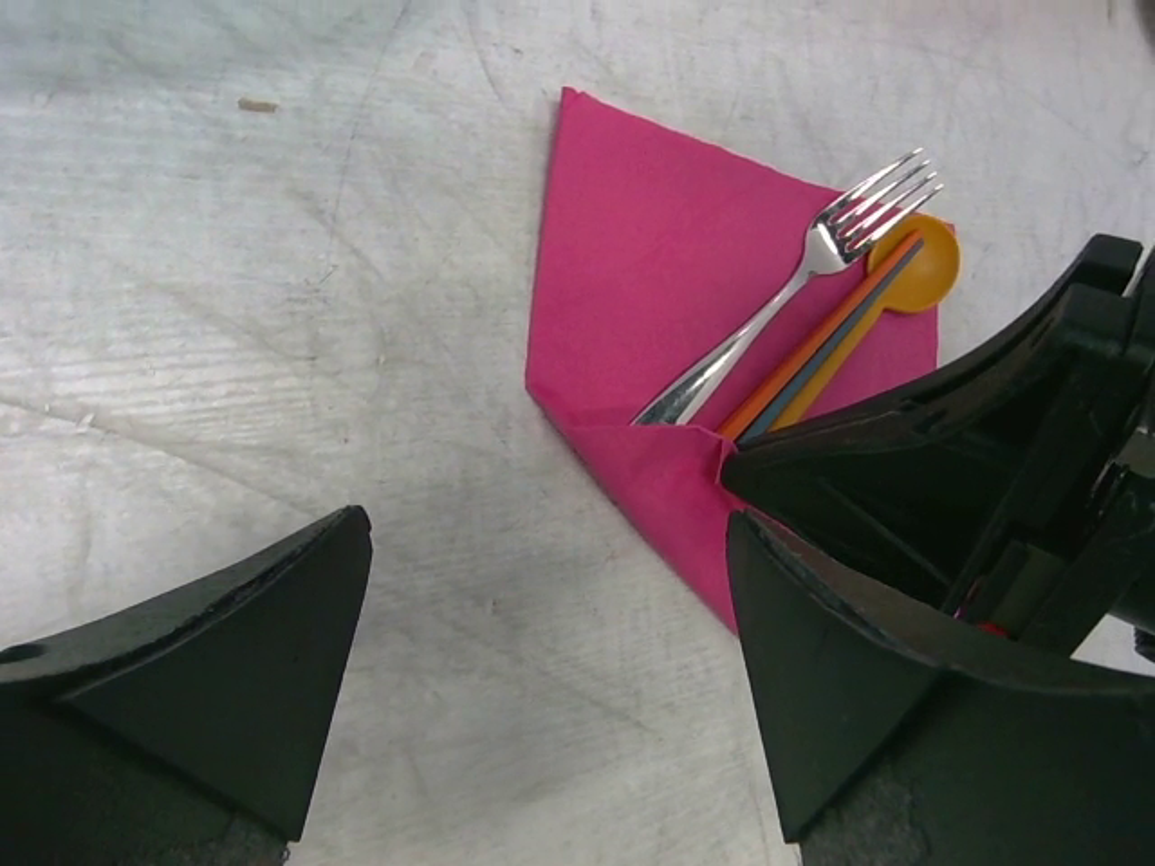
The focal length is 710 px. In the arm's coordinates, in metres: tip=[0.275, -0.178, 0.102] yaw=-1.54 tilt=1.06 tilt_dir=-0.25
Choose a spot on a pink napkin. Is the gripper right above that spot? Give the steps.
Pink napkin: pixel (672, 235)
Spot straight below the gripper: (440, 521)
Offset right in the image ≈ 0.084 m
Offset up in the image ≈ 0.108 m
Image right, in the arm's axes = (cos(yaw), sin(yaw)) = (cos(-1.54), sin(-1.54)) = (0.031, -1.000)
Image up, in the arm's axes = (-sin(yaw), cos(yaw)) = (1.000, 0.031)
Move = offset right × image right + offset up × image up = 0.084 × (0.031, -1.000) + 0.108 × (1.000, 0.031) = (0.111, -0.081) m
New position = tip + move = (0.275, -0.178) + (0.111, -0.081) = (0.386, -0.259) m
Length of the move = √(0.111² + (-0.081)²) = 0.137 m
Lined up (within 0.02 m)? 0.137 ≥ 0.02, so no
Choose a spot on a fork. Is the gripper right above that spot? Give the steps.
Fork: pixel (852, 224)
Spot straight below the gripper: (440, 521)
Offset right in the image ≈ 0.172 m
Offset up in the image ≈ 0.128 m
Image right, in the arm's axes = (cos(yaw), sin(yaw)) = (cos(-1.54), sin(-1.54)) = (0.031, -1.000)
Image up, in the arm's axes = (-sin(yaw), cos(yaw)) = (1.000, 0.031)
Move = offset right × image right + offset up × image up = 0.172 × (0.031, -1.000) + 0.128 × (1.000, 0.031) = (0.133, -0.168) m
New position = tip + move = (0.275, -0.178) + (0.133, -0.168) = (0.408, -0.346) m
Length of the move = √(0.133² + (-0.168)²) = 0.214 m
Lined up (within 0.02 m)? 0.214 ≥ 0.02, so no
